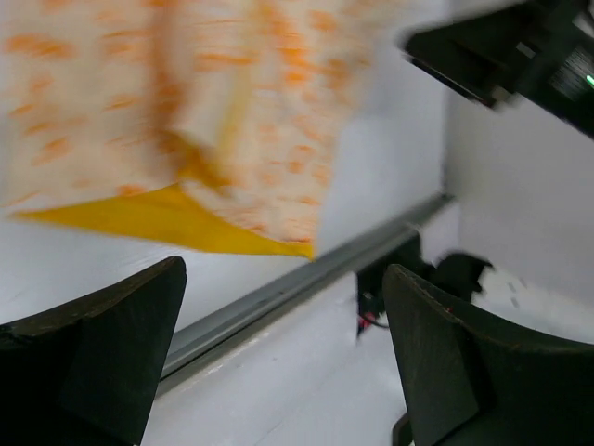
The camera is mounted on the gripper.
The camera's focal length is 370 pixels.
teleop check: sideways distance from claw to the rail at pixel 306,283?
Roughly 17 millimetres right.
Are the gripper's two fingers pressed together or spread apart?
The gripper's two fingers are spread apart.
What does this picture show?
A blurry view past two dark gripper fingers shows a white and orange patterned cloth with a yellow edge on a pale surface, beside a grey strip and some dark objects.
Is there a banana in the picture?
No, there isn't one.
